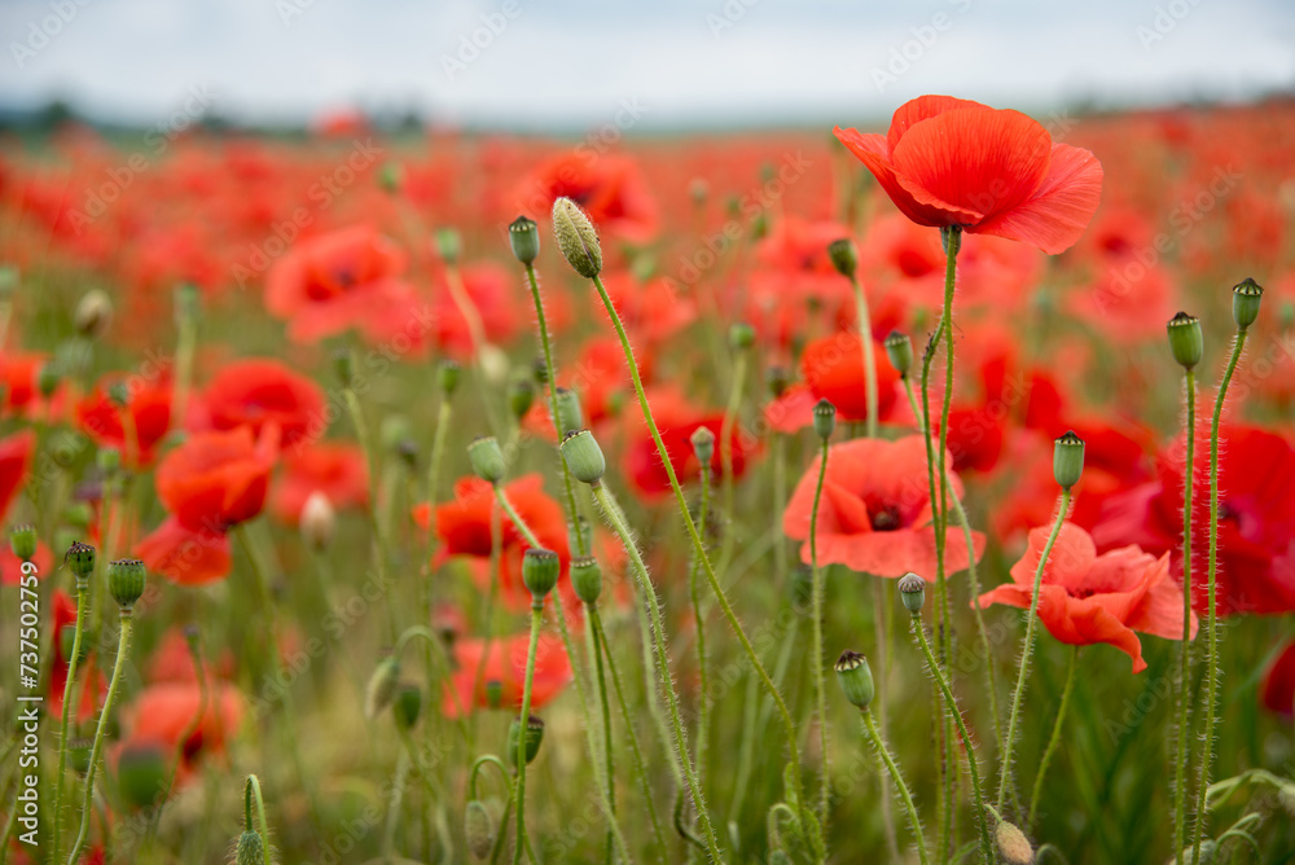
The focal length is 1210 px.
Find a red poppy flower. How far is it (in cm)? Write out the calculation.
Position in the image: (980, 171)
Endpoints: (833, 130), (1097, 205)
Apparent span = √((1097 − 833)² + (205 − 130)²) = 274 px
Actual span ≈ 7.0 cm
Distance = focal length × actual span ÷ apparent span = 1210 × 7.0 ÷ 274 = 30.9 cm
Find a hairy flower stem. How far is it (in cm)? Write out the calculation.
Position in the image: (702, 545)
Endpoints: (593, 277), (803, 798)
Apparent span = √((803 − 593)² + (798 − 277)²) = 562 px
Actual span ≈ 14.6 cm
Distance = focal length × actual span ÷ apparent span = 1210 × 14.6 ÷ 562 = 31.4 cm
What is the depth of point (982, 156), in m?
0.307
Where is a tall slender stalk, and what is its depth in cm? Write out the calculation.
Position in the image: (1028, 653)
Endpoints: (997, 808), (1062, 490)
Apparent span = √((1062 − 997)² + (808 − 490)²) = 325 px
Actual span ≈ 8.2 cm
Distance = focal length × actual span ÷ apparent span = 1210 × 8.2 ÷ 325 = 30.5 cm
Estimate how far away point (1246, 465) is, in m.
0.425
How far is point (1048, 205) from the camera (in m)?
0.321
